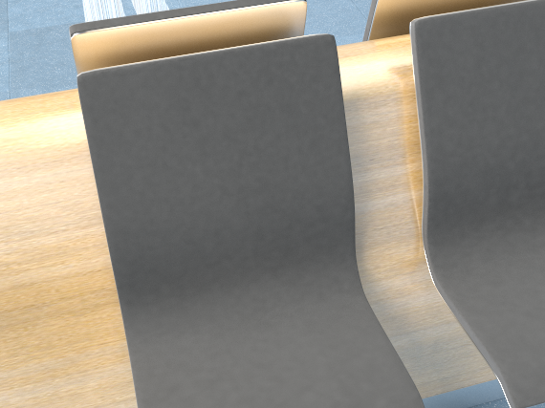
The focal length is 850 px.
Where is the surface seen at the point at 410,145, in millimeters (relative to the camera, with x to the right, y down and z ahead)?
(292, -123, 1779)

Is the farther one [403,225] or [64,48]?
[64,48]

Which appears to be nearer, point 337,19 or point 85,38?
point 85,38

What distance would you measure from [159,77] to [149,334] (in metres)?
0.52

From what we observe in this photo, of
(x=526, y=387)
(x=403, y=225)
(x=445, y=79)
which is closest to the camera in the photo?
(x=526, y=387)

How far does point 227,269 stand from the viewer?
1722 millimetres

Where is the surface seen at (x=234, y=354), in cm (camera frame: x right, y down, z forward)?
(-7, 29, 167)

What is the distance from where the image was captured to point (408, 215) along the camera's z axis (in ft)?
6.00

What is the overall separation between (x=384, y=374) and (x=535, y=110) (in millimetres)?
631

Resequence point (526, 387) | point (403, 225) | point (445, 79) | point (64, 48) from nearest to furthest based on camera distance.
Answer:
1. point (526, 387)
2. point (445, 79)
3. point (403, 225)
4. point (64, 48)

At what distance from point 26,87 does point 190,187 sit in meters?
1.83

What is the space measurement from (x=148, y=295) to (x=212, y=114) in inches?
15.4

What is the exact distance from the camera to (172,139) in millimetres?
1589

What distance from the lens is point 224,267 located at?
172 cm

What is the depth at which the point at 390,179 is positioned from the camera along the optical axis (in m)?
1.79

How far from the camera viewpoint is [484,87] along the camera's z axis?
67.0 inches

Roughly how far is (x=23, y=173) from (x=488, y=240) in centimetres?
98

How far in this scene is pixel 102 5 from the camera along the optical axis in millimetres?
2615

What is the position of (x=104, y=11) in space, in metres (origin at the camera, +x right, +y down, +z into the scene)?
(-0.52, -0.60, 2.63)

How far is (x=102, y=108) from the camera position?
154cm

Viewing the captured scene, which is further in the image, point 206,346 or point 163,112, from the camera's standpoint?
point 206,346

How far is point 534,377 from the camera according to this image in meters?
1.57

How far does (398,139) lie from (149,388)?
2.30 feet
